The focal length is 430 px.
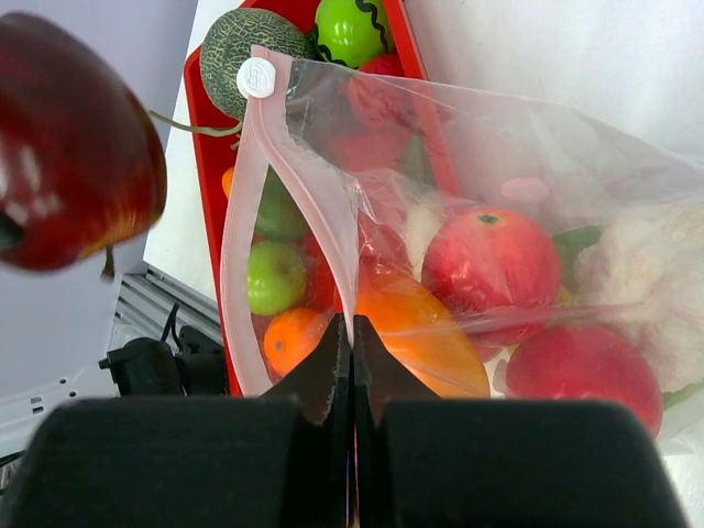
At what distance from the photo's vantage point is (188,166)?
25.81 inches

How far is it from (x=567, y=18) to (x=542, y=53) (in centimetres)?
3.1

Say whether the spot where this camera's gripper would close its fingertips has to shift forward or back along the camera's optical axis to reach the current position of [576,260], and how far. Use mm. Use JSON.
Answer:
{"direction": "forward", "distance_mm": 168}

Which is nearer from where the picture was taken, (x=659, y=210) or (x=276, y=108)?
(x=276, y=108)

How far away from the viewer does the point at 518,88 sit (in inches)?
14.59

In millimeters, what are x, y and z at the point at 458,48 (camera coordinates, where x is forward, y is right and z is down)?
(406, 97, -209)

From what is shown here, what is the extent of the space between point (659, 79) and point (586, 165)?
0.074 metres

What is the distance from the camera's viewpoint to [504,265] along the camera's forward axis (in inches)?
10.48

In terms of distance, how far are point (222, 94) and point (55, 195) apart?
12.90 inches

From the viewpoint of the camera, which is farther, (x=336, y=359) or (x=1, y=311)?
(x=1, y=311)

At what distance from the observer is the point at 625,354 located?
0.257m

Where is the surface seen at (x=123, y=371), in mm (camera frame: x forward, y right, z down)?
(456, -248, 109)

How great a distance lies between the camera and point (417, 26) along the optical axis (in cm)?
43.4

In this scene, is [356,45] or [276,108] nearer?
[276,108]

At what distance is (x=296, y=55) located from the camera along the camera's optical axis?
1.364 feet

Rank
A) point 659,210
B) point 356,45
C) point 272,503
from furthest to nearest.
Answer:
point 356,45, point 659,210, point 272,503

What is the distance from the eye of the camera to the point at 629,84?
32.2cm

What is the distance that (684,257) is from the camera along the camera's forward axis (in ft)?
0.960

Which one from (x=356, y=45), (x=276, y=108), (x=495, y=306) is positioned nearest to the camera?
(x=276, y=108)

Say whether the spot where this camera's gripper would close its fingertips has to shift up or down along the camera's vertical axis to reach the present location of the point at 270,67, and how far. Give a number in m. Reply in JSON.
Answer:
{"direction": "up", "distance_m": 0.095}

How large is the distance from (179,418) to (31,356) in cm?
82.8

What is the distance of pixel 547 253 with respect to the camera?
11.03 inches

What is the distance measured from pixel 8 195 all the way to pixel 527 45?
0.388m

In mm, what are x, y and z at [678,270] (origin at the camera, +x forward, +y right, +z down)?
(293, 222, 1)

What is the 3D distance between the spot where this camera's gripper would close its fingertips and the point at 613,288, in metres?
0.242

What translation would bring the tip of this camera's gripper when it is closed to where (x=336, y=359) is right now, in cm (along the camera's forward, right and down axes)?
(-4.7, -0.3, 0.2)

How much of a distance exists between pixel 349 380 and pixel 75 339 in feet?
2.611
